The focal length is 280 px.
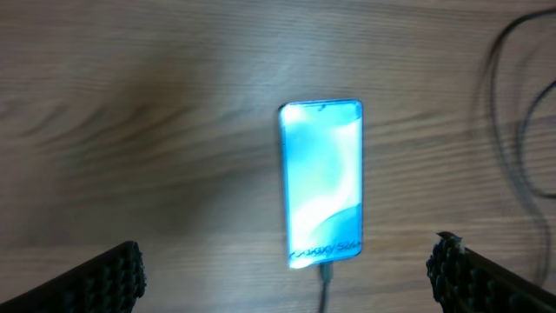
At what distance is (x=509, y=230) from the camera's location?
328mm

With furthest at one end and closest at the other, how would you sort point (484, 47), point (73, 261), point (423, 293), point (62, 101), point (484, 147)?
point (423, 293), point (484, 147), point (484, 47), point (73, 261), point (62, 101)

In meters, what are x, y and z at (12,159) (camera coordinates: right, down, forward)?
(-0.211, 0.002, 0.222)

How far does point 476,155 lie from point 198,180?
286mm

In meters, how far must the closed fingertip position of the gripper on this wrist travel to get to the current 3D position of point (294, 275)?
0.215

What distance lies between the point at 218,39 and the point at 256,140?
0.293 ft

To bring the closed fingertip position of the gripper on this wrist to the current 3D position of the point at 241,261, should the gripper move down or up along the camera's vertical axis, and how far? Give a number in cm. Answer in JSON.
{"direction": "down", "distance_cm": 6.8}

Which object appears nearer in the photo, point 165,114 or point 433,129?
point 165,114

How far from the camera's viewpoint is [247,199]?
26.4cm

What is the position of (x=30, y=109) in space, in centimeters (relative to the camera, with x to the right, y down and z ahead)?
(-19.3, -3.7, 21.7)

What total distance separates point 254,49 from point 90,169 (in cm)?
17.0

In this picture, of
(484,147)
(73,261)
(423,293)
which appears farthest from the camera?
(423,293)

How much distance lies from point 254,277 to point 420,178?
0.649 ft

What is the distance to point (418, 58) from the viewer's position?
263 mm

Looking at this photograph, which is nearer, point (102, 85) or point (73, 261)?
point (102, 85)

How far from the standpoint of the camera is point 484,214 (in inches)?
12.46

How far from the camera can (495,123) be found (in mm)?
293

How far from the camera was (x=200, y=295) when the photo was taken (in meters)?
0.276

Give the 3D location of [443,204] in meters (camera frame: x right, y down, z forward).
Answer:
(0.178, 0.052, 0.304)

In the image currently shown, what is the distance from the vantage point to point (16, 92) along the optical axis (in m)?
0.213

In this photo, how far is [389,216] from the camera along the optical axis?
29.5cm

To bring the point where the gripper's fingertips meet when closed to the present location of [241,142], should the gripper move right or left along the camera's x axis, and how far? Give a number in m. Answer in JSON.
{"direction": "left", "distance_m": 0.032}

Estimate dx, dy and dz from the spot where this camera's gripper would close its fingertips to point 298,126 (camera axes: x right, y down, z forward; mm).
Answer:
(18, -60, 153)

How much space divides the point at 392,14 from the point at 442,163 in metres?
0.156

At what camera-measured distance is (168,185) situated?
24.8 centimetres

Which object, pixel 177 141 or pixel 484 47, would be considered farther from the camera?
pixel 484 47

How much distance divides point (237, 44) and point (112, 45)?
3.81 inches
